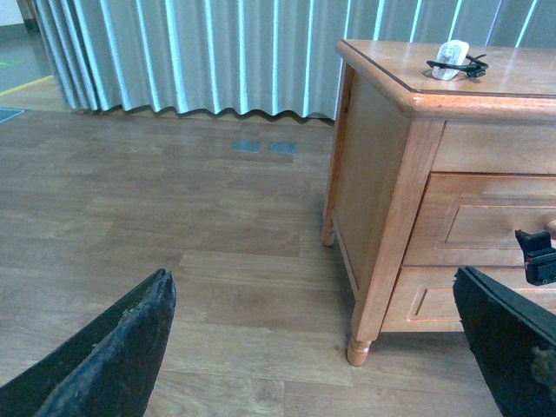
Pixel (106, 109) lies at a distance from the wooden floor seen at (175, 218) of about 4.1 feet.
From the viewpoint of this photo, the pleated grey curtain seen at (218, 52) is 5.8 feet away.
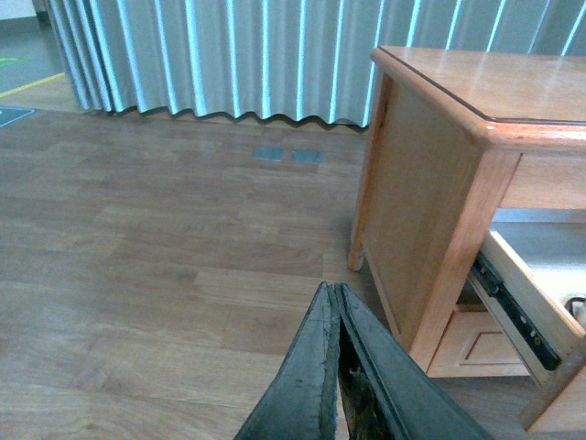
The wooden floor seen at (165, 239) lies at a distance from pixel (369, 151) of about 2.1 feet.
From the viewpoint of this photo, the wooden floor seen at (165, 239) is 3.5 feet away.
